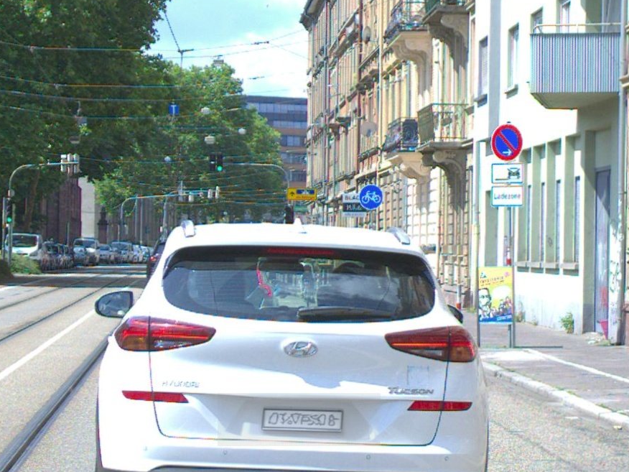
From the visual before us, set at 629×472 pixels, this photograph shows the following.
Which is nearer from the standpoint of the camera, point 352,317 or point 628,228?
point 352,317

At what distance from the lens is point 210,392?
34.7 feet

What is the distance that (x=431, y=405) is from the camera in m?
10.6

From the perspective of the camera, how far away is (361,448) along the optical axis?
1046cm

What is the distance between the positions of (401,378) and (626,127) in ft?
103

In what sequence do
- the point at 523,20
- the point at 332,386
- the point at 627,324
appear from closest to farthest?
the point at 332,386 < the point at 627,324 < the point at 523,20

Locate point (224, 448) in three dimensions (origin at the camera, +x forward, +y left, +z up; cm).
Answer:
(1056, 39, -91)

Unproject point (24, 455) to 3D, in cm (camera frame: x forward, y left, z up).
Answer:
(1784, 212, -158)

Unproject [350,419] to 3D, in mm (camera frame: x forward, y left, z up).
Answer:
(10609, -157, -788)

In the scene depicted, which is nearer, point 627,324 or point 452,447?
point 452,447

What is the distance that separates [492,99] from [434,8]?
52.0ft

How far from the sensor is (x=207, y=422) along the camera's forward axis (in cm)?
1059

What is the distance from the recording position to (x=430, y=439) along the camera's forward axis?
1063cm

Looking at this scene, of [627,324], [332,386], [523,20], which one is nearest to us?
[332,386]

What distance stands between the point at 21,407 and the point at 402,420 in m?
12.5

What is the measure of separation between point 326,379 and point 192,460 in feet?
2.20

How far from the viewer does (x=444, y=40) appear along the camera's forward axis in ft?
229

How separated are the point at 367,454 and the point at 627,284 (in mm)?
31701

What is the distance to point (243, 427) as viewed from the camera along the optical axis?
34.7 feet

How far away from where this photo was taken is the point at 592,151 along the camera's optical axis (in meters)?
45.3

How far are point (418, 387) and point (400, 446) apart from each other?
267 mm

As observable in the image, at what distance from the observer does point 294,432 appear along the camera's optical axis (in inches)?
416

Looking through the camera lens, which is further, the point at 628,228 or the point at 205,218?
the point at 628,228
